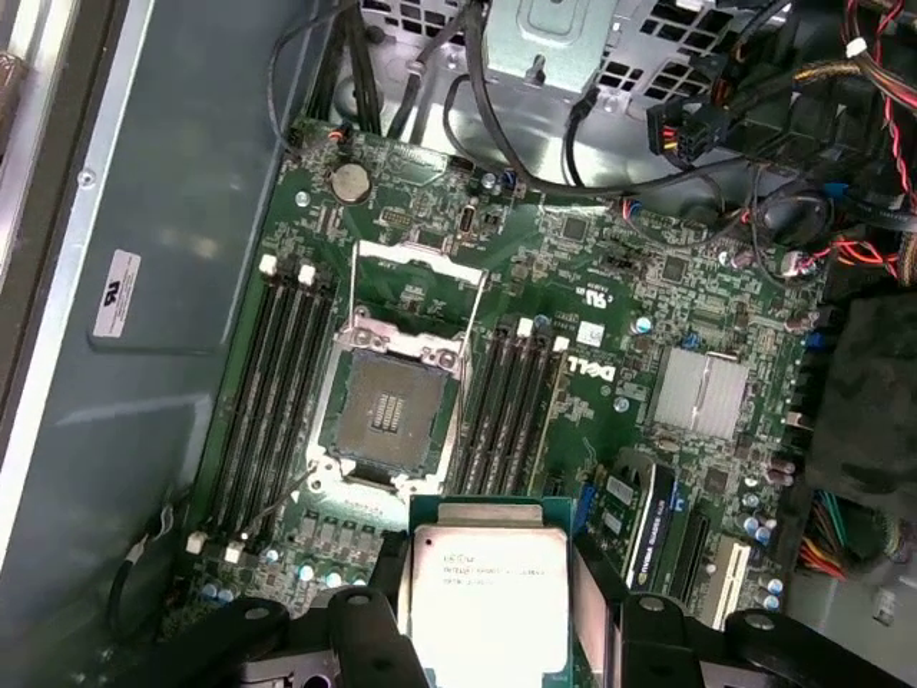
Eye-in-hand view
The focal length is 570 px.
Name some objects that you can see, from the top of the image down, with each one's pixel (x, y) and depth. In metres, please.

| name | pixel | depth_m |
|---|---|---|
| black cable | [304, 25] | 0.277 |
| black cable | [474, 49] | 0.233 |
| black cable | [366, 91] | 0.316 |
| black cable | [411, 92] | 0.321 |
| black cable | [586, 103] | 0.313 |
| black cable connector | [701, 132] | 0.221 |
| green motherboard | [411, 320] | 0.306 |
| black RAM slot | [265, 344] | 0.302 |
| black RAM slot | [307, 374] | 0.300 |
| black RAM slot | [497, 390] | 0.302 |
| metal CPU socket | [391, 409] | 0.301 |
| black RAM slot | [512, 413] | 0.302 |
| black RAM slot | [262, 457] | 0.300 |
| black RAM slot | [516, 467] | 0.303 |
| black RAM slot | [462, 469] | 0.303 |
| black RAM slot | [218, 496] | 0.299 |
| black RAM slot | [692, 548] | 0.298 |

